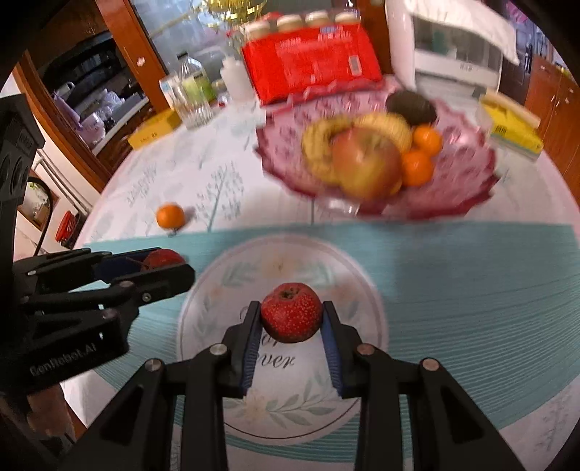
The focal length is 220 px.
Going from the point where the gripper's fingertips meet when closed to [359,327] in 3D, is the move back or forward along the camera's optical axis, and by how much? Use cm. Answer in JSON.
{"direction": "forward", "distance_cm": 4.2}

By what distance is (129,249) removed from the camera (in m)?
0.289

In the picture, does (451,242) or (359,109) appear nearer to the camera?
(451,242)

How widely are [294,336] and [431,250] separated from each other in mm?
165

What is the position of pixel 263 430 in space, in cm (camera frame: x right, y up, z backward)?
(-2.4, -15.5, -14.2)

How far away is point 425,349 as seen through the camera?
147mm

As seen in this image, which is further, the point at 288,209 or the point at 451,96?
the point at 451,96

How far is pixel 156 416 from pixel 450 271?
0.234m

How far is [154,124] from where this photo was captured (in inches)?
18.21

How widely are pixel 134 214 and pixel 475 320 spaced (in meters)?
0.513

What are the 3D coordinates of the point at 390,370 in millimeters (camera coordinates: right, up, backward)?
(35, -42, -63)

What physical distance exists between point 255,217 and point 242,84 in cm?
42.1

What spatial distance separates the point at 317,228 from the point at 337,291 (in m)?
0.072

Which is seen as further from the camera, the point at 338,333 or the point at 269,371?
the point at 269,371

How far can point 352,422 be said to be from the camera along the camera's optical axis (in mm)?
132

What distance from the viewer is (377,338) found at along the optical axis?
16.3cm

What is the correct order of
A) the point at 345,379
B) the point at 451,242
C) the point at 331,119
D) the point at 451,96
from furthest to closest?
the point at 451,96, the point at 331,119, the point at 451,242, the point at 345,379

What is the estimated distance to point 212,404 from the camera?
0.051m

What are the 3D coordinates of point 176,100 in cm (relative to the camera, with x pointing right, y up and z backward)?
(-35.2, 45.9, -50.2)

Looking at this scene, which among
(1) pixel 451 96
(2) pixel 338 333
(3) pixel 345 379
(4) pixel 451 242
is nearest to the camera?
(3) pixel 345 379

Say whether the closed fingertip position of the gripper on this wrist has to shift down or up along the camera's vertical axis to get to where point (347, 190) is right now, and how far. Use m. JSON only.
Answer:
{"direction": "up", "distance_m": 0.087}

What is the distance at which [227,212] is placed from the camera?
0.883 ft

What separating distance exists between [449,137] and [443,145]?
0.049ft

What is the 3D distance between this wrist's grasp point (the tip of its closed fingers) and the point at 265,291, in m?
0.081

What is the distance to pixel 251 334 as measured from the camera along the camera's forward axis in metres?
0.092

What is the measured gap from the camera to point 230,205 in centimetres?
27.4

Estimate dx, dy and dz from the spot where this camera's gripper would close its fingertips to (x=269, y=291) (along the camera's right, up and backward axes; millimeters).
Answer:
(-22, -4, -76)
